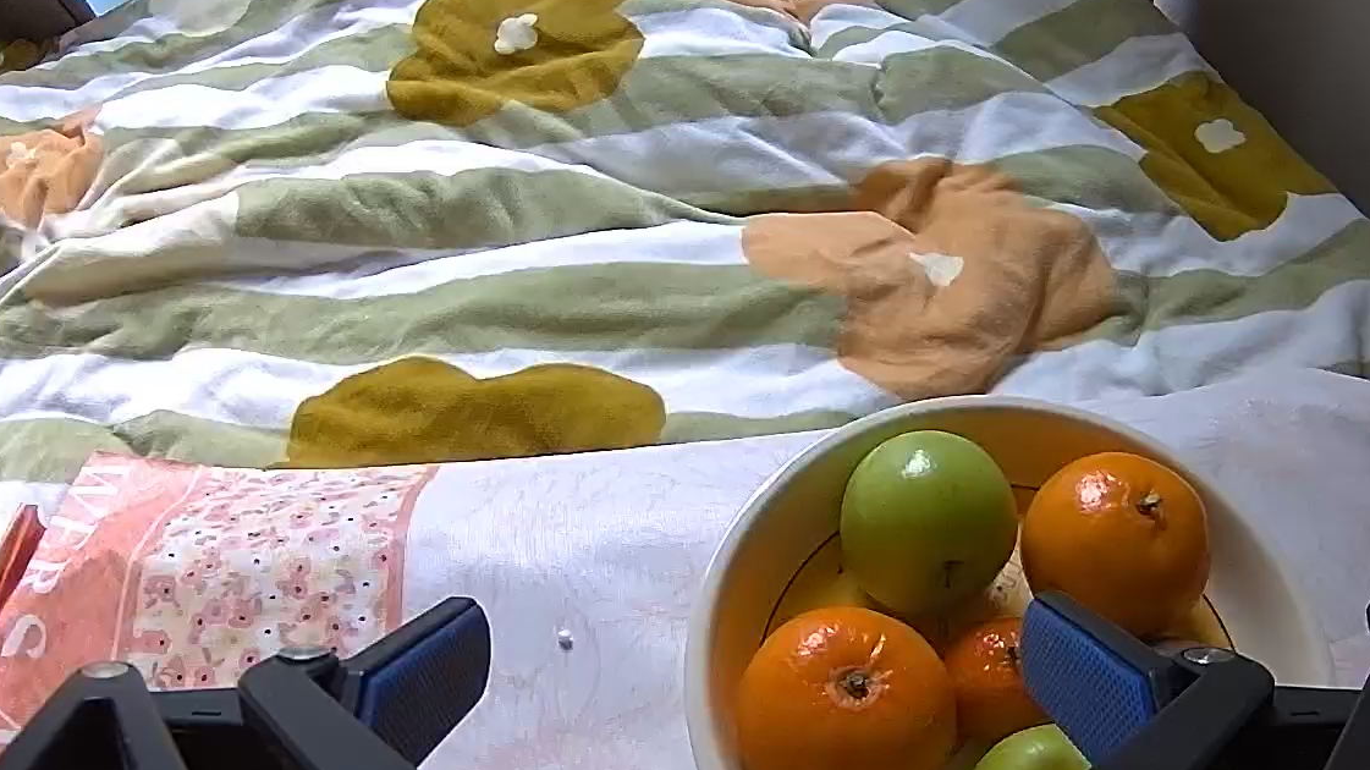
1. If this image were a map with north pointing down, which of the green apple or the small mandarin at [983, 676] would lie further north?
the small mandarin
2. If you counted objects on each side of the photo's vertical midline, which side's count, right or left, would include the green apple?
right
